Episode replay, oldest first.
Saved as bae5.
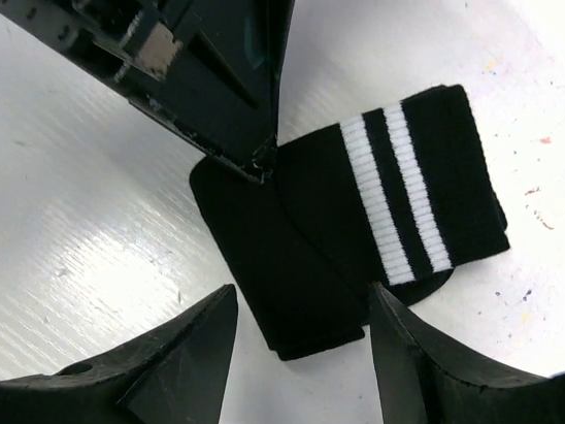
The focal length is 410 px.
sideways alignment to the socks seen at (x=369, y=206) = Right: 2.8 cm.
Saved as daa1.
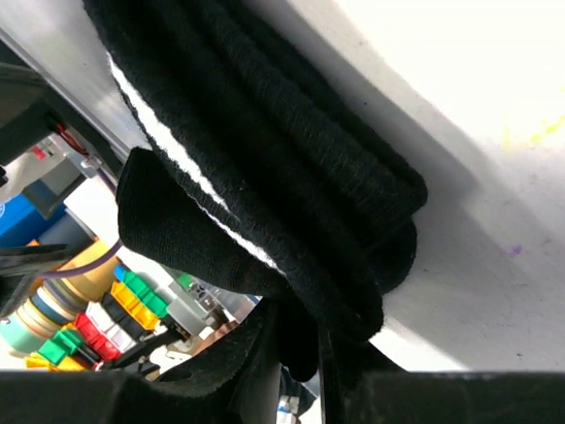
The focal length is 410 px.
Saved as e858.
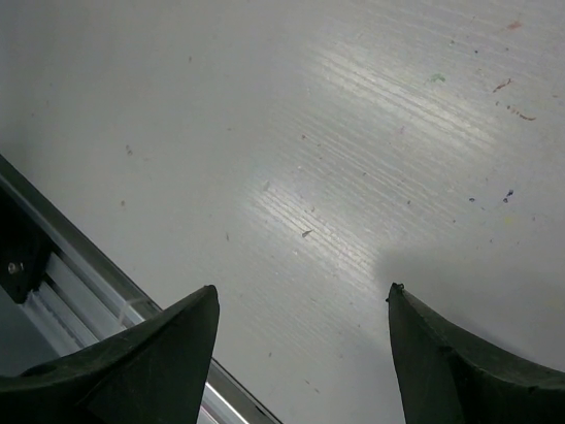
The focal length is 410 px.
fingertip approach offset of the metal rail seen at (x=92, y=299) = 9.3 cm.
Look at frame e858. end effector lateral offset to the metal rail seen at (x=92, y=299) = Left: 17.7 cm.
